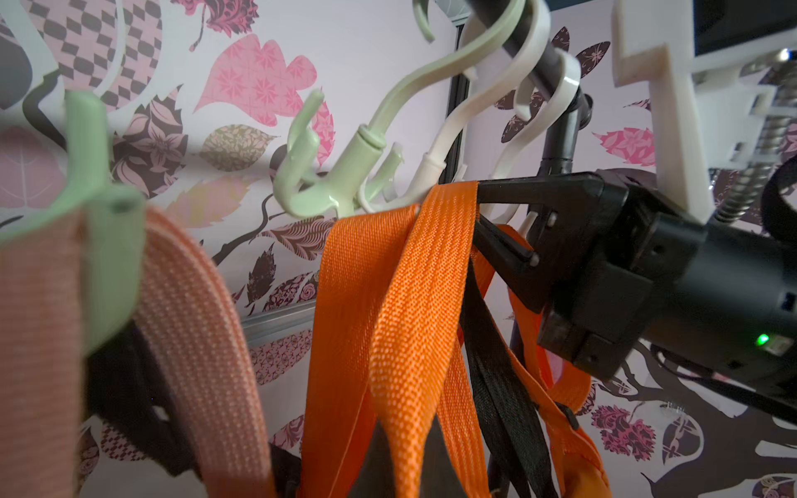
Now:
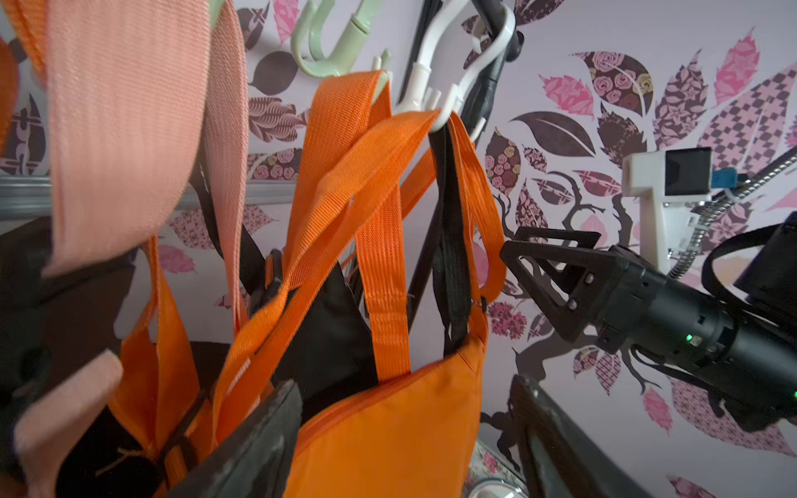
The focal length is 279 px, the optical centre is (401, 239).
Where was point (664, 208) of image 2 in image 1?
moved
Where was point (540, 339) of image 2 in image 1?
[684, 461]
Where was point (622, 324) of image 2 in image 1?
moved
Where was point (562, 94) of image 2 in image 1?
[627, 148]
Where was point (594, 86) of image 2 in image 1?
hidden
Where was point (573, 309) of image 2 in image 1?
moved
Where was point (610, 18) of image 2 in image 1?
hidden
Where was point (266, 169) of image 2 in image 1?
[312, 287]
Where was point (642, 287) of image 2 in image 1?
moved
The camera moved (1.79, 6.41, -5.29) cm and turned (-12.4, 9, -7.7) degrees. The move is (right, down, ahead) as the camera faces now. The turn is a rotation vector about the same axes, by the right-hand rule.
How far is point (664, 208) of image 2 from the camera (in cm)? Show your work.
Match in image 1: it moved, so can't triangulate
Estimated depth ≈ 21.8 cm
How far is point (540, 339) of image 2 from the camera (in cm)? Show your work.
Match in image 1: (684, 461)
Lens distortion: small, but non-square pixels can throw off triangulation
Estimated depth ≈ 61.8 cm
